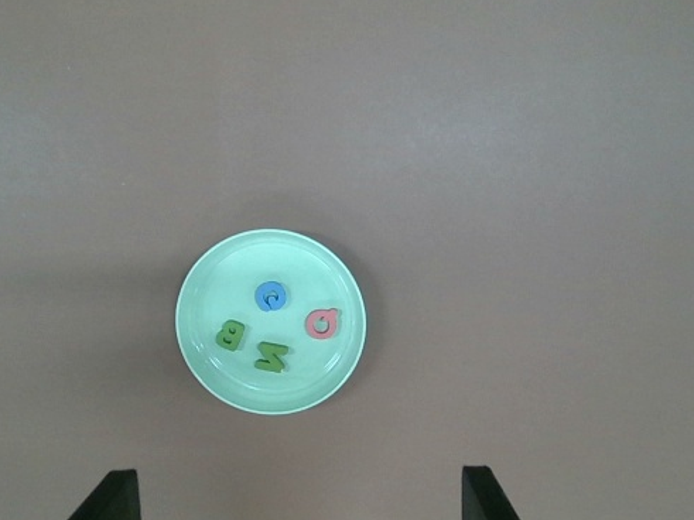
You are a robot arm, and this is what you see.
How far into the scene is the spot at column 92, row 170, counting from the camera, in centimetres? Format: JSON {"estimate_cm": 57.6}
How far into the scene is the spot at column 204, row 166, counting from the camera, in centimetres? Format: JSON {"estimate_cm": 57.4}
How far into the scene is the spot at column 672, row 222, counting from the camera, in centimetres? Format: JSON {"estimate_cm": 57.6}
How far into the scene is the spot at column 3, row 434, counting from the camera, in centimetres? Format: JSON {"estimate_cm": 61.3}
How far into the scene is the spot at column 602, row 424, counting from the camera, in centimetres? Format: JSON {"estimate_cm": 60.3}
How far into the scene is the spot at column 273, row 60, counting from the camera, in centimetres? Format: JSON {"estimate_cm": 56.1}
